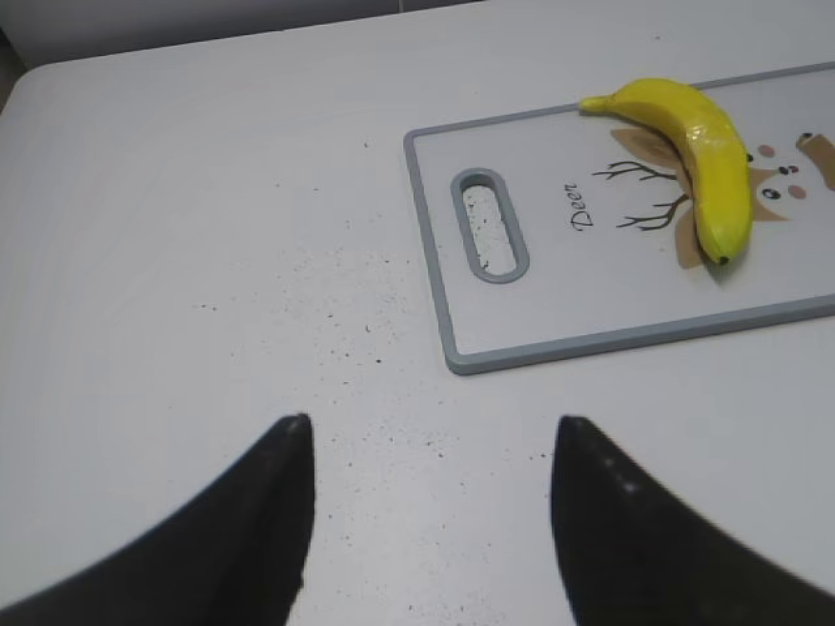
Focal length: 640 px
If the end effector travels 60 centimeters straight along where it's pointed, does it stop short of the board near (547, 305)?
nope

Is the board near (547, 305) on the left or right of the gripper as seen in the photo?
right

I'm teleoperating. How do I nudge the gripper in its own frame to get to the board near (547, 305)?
right by 7.3 centimeters; down by 7.0 centimeters; forward by 26.1 centimeters

